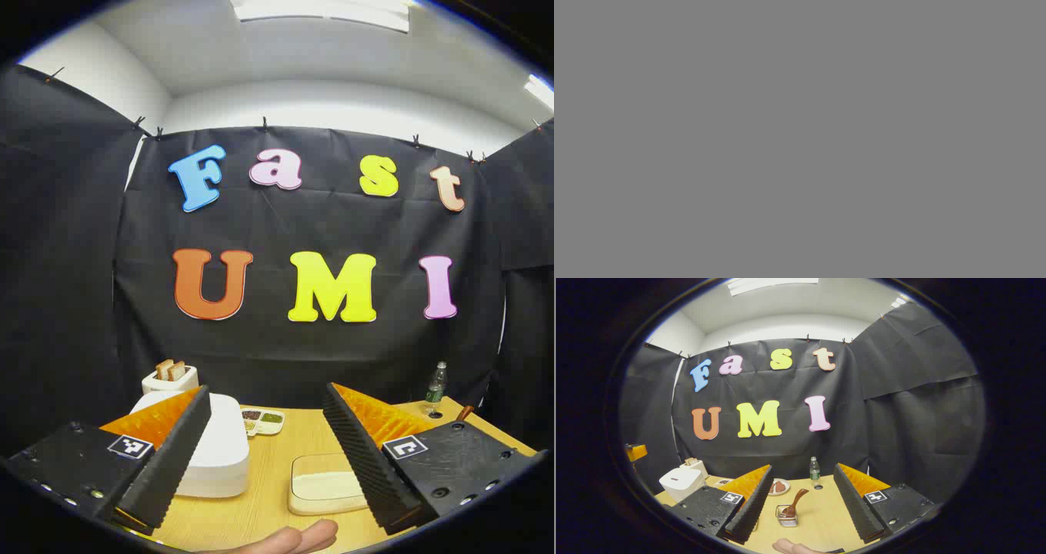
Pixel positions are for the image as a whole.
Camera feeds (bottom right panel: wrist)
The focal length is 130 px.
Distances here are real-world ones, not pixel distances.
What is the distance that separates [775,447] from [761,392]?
0.509 metres

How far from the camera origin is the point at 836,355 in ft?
3.467

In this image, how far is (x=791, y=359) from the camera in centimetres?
101.1

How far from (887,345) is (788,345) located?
90.7 cm

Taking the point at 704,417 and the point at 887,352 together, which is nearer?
the point at 887,352

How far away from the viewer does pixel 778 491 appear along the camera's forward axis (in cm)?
60.3

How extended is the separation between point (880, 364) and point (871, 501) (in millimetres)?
1070

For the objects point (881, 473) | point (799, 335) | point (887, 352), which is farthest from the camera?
point (799, 335)

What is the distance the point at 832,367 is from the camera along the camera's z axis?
1.033m

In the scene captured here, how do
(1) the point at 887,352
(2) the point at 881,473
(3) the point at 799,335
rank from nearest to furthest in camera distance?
1. (1) the point at 887,352
2. (2) the point at 881,473
3. (3) the point at 799,335

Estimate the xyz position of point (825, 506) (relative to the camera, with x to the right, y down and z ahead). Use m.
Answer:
(0.112, 0.482, 0.448)

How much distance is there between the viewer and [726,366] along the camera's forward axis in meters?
0.900

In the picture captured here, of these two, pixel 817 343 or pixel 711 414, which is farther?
pixel 817 343

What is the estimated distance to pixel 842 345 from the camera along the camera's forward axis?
3.533 ft

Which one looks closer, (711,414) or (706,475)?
(706,475)

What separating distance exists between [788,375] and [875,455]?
3.561 ft

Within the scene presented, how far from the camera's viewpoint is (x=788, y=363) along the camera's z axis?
1006 mm

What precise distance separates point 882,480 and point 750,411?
128.0cm

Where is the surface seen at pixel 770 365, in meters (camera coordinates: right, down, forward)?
(-0.282, -0.532, 0.978)

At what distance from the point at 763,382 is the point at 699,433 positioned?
781 mm

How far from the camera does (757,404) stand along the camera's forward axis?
944mm

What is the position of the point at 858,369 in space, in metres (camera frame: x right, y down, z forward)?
(0.550, -0.549, 1.040)

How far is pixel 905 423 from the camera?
2.008 feet
